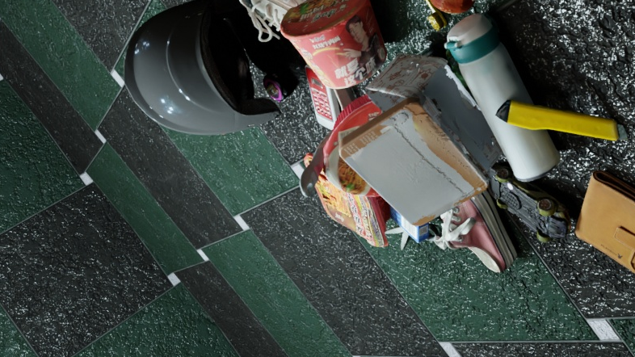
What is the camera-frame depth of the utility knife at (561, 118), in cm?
91.2
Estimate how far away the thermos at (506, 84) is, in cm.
95.5
